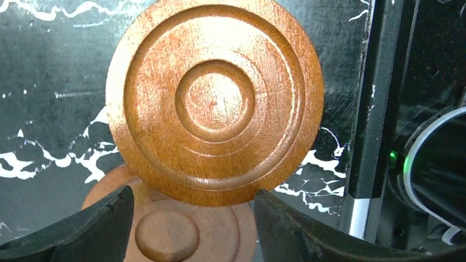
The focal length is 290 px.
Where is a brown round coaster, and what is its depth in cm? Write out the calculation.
Location: (215, 82)
Opposite edges: (106, 101), (322, 101)
Apparent size = 322 − 106 = 216 px
True size ≈ 10.7 cm
Distance from the camera = focal length × true size / apparent size = 290 × 10.7 / 216 = 14.4 cm
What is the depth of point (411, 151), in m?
0.15
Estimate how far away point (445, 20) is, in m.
0.15
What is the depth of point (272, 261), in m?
0.12
